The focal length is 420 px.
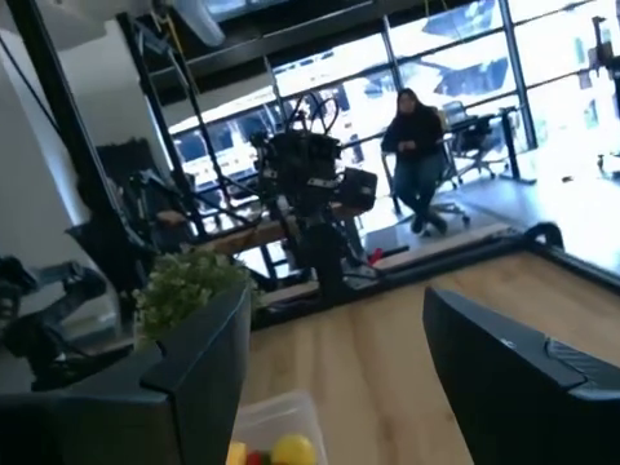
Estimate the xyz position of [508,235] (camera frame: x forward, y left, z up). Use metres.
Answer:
(0.829, -0.391, -0.006)

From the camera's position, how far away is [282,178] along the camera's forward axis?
0.617 metres

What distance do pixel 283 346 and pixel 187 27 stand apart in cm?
401.7

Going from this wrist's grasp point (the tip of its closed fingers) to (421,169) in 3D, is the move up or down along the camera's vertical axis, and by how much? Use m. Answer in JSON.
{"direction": "up", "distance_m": 0.521}

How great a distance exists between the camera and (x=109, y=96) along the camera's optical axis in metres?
3.896

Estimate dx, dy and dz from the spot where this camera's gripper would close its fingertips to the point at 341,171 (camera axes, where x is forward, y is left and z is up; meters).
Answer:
(0.541, -0.038, 0.113)

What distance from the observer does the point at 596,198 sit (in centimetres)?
338.2

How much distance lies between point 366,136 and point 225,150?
56.51 inches

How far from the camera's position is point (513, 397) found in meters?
0.071

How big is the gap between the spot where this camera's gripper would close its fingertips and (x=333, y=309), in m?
0.705

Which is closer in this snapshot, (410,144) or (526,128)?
(410,144)

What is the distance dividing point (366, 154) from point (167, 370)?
4.425 m

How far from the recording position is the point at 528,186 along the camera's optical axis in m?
4.254

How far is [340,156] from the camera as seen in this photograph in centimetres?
68.3

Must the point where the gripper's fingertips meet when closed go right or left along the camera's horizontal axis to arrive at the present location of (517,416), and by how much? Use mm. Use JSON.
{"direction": "right", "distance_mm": 24}

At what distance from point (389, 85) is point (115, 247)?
395.1cm

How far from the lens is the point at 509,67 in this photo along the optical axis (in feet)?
13.986

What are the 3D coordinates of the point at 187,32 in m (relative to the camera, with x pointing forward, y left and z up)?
(4.085, 1.193, 1.951)

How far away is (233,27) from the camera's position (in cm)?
408.7

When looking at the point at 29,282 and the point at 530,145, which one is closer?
the point at 29,282

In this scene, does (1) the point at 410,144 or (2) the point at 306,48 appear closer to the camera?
(1) the point at 410,144

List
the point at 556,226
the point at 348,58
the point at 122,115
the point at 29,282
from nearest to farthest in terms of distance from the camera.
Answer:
the point at 556,226 → the point at 29,282 → the point at 122,115 → the point at 348,58

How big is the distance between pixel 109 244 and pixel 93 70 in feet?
12.357

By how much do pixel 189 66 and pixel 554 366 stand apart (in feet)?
14.962

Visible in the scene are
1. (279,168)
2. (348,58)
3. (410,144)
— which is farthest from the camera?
(348,58)

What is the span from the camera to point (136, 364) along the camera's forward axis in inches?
2.56

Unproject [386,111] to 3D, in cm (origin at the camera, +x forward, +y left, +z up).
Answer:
(429.1, -78.3, 123.1)
